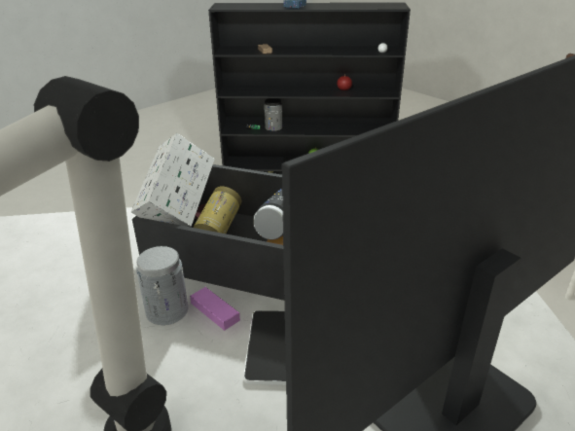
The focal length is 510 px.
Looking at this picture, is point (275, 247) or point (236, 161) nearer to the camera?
point (275, 247)

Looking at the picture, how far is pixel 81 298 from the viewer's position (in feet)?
3.193

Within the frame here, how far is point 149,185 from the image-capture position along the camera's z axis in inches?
38.40

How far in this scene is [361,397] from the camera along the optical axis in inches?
21.63

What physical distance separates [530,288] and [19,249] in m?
1.005

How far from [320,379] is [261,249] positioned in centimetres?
45.3

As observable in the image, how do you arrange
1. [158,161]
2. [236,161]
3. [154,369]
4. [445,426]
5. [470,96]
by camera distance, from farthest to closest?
[236,161] → [158,161] → [154,369] → [445,426] → [470,96]

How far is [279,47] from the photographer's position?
245.1 cm

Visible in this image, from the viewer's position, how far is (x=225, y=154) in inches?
105.88

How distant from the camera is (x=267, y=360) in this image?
829 mm

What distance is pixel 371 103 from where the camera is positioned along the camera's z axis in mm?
2599

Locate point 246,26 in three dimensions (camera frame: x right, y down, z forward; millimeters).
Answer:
(-195, -901, 2425)

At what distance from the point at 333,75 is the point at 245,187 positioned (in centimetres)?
153.8

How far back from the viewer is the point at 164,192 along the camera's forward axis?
0.958m

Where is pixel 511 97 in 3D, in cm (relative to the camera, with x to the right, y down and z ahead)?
(21.3, -11.2, 48.3)

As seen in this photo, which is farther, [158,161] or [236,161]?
[236,161]

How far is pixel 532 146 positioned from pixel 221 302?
0.585m
